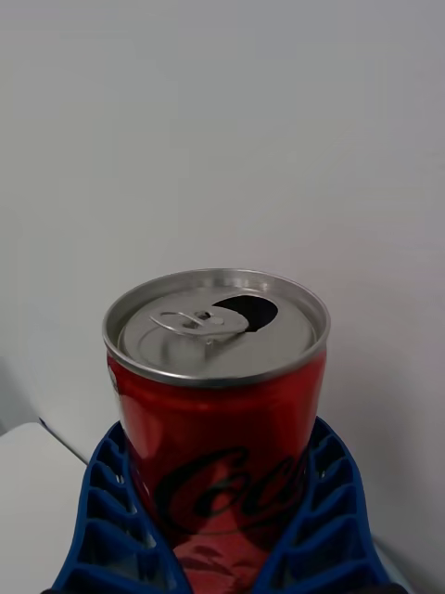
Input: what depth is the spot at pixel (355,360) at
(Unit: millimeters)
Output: Around 160 mm
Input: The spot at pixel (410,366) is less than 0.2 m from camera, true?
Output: Yep
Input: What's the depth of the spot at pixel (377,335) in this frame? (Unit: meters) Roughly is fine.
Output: Around 0.15 m
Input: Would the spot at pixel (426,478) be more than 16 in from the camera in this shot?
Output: Nope
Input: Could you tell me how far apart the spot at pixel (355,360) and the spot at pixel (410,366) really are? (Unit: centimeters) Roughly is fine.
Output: Around 2 cm
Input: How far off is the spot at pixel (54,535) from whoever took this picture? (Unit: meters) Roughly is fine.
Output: Around 0.47 m
